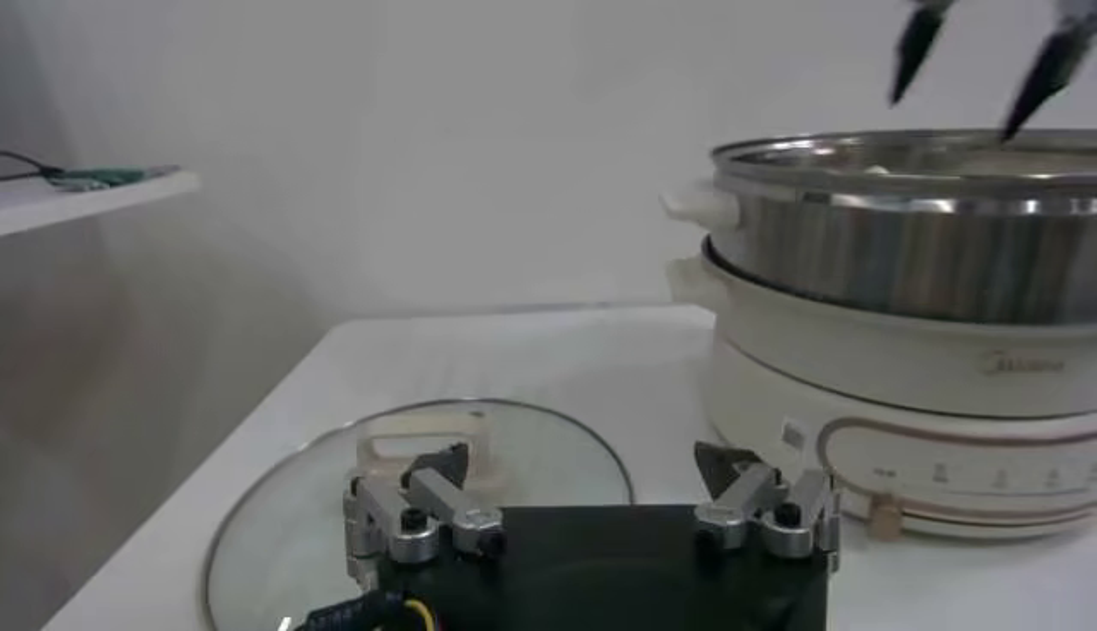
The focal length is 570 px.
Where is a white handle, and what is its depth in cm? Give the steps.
Position in the image: (698, 204)
Endpoints: (664, 205), (739, 205)
Size in pixels = 739 − 664 = 75 px
True size ≈ 4.9 cm
Distance = focal length × true size ÷ size in pixels = 570 × 4.9 ÷ 75 = 37.2 cm
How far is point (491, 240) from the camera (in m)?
0.71
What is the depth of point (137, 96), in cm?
65.0
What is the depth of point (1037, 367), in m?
0.29
